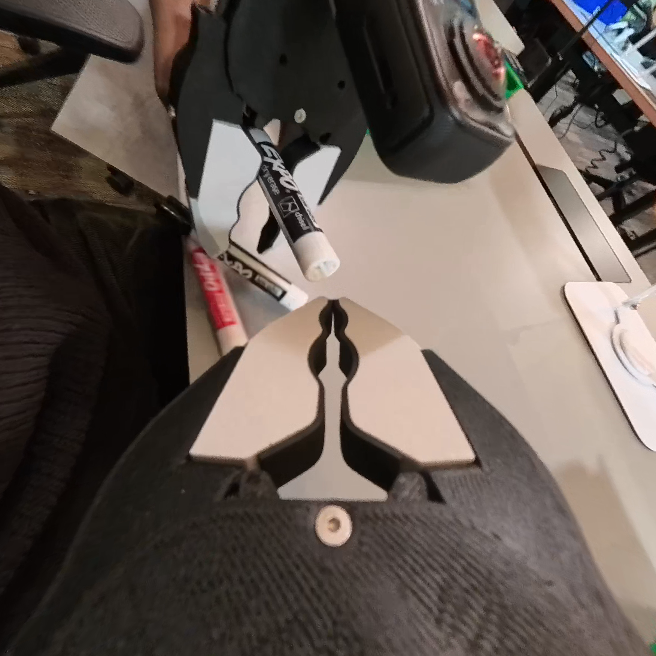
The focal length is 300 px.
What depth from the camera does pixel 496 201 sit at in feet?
1.44

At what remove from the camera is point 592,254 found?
49.0 centimetres

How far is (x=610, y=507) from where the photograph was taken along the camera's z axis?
0.29m

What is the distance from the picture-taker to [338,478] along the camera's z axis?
0.21 meters

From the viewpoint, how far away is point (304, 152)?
15.9 centimetres

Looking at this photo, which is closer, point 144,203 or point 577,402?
point 577,402

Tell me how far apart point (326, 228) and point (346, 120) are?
146 millimetres

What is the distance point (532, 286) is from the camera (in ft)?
1.28

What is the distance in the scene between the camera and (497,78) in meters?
0.08

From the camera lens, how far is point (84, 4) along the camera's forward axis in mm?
225

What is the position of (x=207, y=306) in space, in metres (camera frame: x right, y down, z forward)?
(-0.087, -0.016, 0.222)

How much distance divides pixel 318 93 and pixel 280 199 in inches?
1.88

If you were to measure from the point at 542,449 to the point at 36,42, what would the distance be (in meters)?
1.78

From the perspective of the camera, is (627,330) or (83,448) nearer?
(83,448)

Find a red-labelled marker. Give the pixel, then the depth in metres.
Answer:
(214, 296), 0.212 metres

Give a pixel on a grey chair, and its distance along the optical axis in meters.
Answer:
[53,0], 0.213 meters

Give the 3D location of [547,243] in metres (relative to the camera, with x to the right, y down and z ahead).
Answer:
(0.334, -0.129, 0.446)

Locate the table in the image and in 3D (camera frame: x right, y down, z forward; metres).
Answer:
[442, 269], at (0.130, -0.067, 0.335)

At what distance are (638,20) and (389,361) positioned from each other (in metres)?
2.61

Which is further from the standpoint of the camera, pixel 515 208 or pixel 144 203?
pixel 144 203
